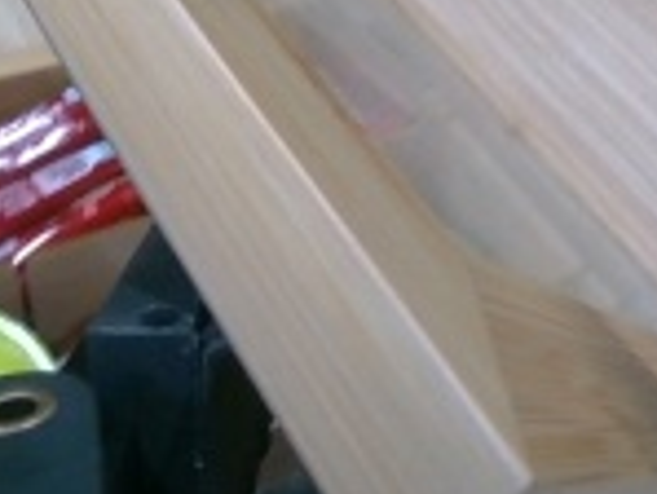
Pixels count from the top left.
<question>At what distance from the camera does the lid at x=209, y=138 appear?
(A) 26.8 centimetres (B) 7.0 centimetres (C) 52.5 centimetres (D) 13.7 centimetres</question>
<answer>B</answer>
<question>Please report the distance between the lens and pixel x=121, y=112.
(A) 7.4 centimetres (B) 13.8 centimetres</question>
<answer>A</answer>
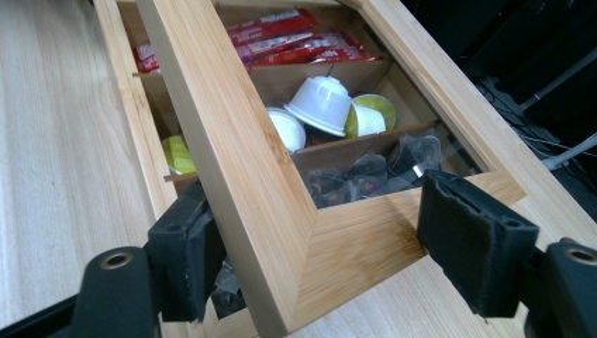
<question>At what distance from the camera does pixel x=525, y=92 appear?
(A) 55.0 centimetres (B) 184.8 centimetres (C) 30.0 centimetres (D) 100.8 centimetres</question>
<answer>B</answer>
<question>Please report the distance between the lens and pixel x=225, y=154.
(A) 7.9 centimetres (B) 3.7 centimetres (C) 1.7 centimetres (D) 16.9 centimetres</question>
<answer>A</answer>
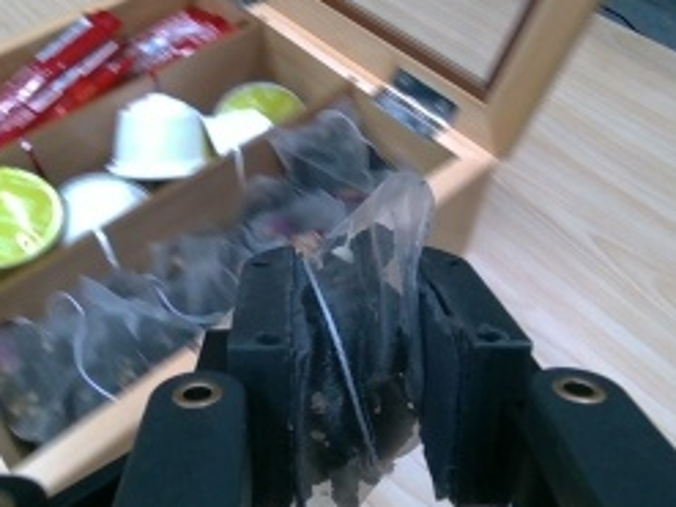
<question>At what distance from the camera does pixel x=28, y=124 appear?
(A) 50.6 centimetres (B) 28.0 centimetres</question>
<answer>B</answer>
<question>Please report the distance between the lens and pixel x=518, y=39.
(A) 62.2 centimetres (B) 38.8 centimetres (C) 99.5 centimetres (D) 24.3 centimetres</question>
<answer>D</answer>
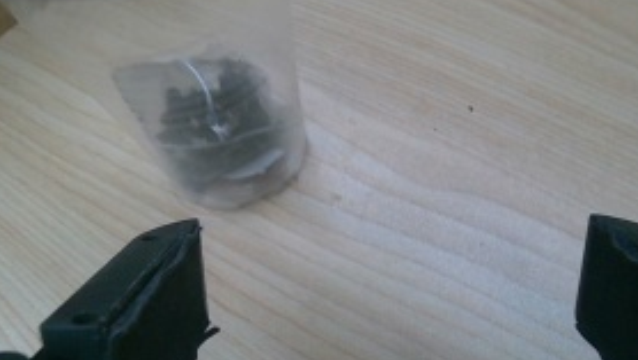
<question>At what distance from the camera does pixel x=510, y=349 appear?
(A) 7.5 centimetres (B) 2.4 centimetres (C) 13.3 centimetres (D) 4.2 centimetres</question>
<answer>C</answer>
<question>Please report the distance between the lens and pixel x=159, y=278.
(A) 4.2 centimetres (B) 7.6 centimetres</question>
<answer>B</answer>
